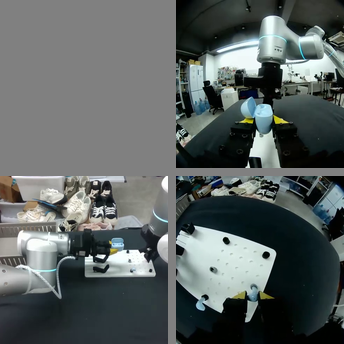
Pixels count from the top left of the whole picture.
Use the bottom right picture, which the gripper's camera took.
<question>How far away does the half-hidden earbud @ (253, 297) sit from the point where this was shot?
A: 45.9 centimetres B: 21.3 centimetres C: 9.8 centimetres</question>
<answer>C</answer>
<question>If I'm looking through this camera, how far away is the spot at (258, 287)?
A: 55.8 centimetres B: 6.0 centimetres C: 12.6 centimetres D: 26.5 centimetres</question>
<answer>C</answer>
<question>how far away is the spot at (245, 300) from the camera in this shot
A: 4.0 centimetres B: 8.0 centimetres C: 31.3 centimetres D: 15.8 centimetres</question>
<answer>B</answer>
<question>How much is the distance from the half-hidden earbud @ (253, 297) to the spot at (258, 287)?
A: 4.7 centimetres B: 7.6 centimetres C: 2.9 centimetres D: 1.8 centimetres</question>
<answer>C</answer>
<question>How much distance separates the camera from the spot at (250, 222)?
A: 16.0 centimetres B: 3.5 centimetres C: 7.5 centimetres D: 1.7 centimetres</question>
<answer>A</answer>
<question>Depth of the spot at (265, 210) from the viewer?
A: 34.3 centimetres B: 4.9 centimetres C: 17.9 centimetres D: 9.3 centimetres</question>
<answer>C</answer>
